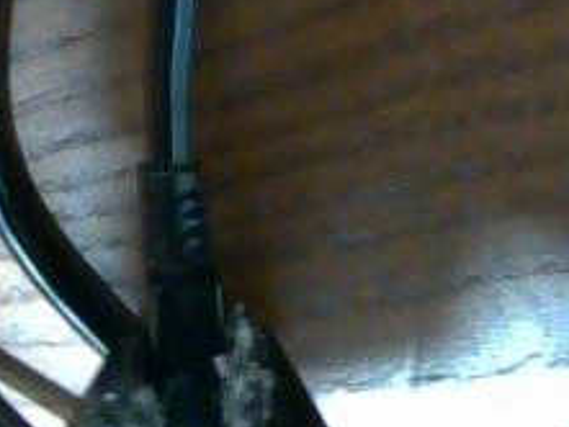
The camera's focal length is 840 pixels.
- What is the depth value of point (444, 75)?
- 0.083 meters
- How do point (65, 394) and point (330, 114) compare, which is closer to the camera?
- Point (330, 114)
- what's the real distance point (513, 376) to point (330, 114)
- 0.035 meters
- Camera distance of point (513, 376)?
- 0.097 meters
- What's the depth to point (559, 402)?
- 0.097 meters
- How far away from the viewer does point (68, 191) sit?
- 0.094 meters
